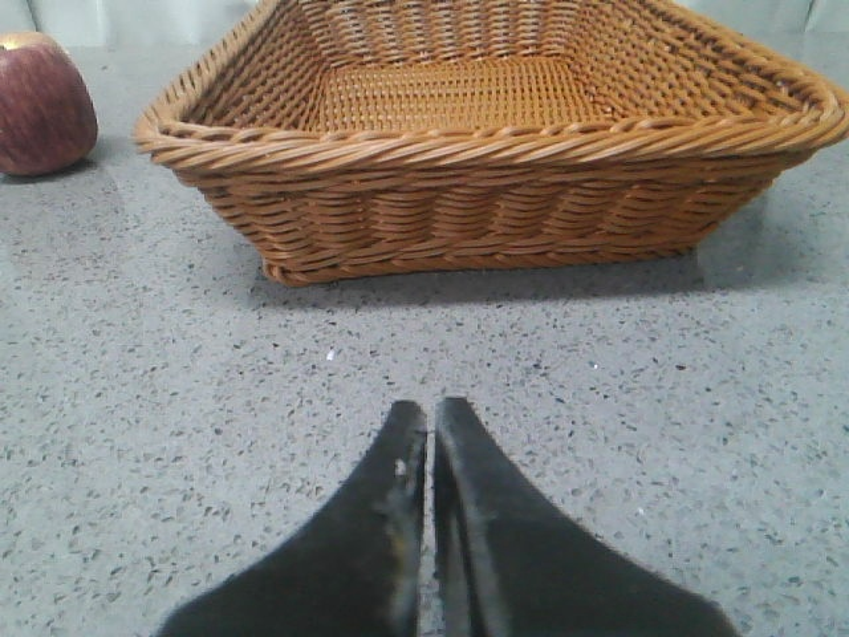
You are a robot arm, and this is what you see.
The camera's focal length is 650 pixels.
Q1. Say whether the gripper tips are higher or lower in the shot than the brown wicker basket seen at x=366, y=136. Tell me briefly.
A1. The gripper tips are lower in the shot.

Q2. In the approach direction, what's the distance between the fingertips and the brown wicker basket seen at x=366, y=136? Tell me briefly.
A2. 4.1 inches ahead.

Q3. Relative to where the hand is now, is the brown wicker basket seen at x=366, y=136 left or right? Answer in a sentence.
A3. I'd say left.

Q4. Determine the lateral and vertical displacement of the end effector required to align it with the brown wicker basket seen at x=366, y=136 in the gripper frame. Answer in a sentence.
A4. The gripper should go 0.6 inches left and 1.8 inches up.

